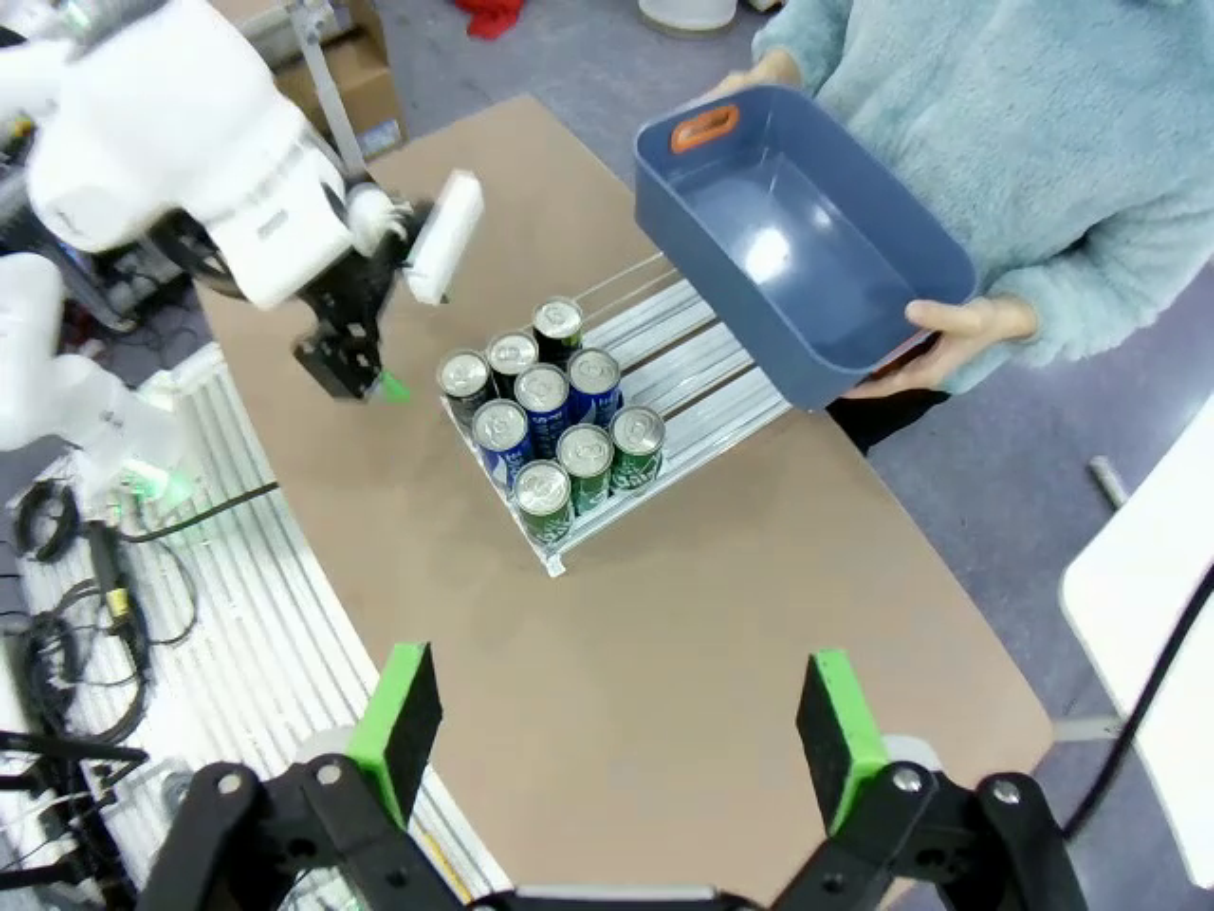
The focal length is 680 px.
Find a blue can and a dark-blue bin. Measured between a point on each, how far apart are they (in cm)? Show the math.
Blue can: at (596, 397), depth ≈ 64.8 cm
Dark-blue bin: at (790, 228), depth ≈ 61.0 cm
Gap across the image ≈ 24.6 cm
Depth gap = 64.8 - 61.0 = 3.8 cm
Distance = √(gap across the image² + depth gap²) = √(24.6² + 3.8²) = 24.9 cm
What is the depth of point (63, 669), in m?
0.761
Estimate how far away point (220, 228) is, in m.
0.317
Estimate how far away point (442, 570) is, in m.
0.723
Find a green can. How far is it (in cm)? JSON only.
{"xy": [638, 427], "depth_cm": 63.0}
